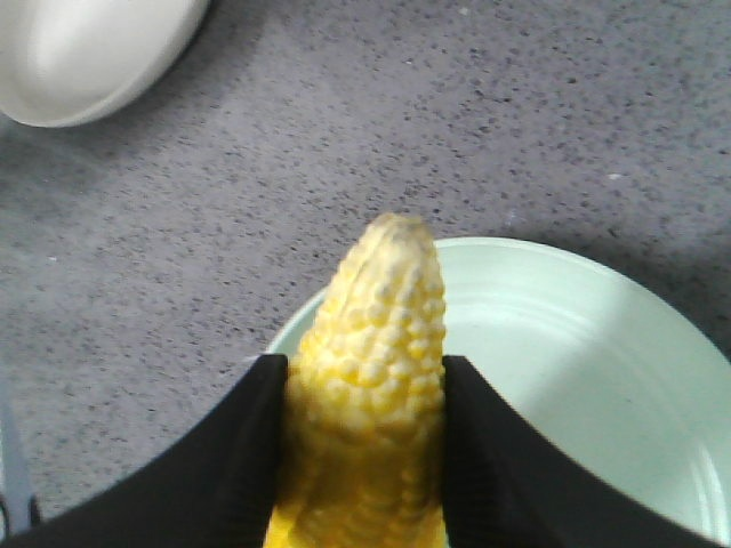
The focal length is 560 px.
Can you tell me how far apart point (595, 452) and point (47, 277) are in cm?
28.6

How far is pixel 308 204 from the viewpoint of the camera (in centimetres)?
25.9

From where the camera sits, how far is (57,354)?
0.982 feet

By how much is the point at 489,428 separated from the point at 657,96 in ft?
0.567

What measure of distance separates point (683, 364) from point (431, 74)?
153 millimetres

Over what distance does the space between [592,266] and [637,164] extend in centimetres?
5.3

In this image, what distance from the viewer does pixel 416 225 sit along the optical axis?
0.110m

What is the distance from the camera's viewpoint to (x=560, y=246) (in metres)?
0.211

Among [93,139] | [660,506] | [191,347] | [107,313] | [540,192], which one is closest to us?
[660,506]

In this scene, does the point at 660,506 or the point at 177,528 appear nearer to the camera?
the point at 177,528

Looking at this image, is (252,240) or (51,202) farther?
(51,202)

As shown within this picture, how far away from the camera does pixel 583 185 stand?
0.213 meters

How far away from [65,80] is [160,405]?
206 mm

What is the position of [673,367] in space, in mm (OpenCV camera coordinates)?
(91, 33, 171)

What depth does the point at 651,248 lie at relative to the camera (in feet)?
0.652

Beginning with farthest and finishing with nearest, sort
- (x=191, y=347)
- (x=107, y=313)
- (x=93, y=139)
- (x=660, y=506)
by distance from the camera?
(x=93, y=139), (x=107, y=313), (x=191, y=347), (x=660, y=506)

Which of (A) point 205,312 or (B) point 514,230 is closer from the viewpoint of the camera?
(B) point 514,230

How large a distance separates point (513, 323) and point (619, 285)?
3.9 cm

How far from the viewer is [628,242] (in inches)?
7.95

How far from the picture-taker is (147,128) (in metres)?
0.312

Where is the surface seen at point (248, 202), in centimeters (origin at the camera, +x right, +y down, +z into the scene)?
(-5.6, -2.7, 27.3)

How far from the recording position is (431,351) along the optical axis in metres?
0.105

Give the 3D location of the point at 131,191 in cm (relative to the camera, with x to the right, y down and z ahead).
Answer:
(-12.5, -3.6, 30.6)
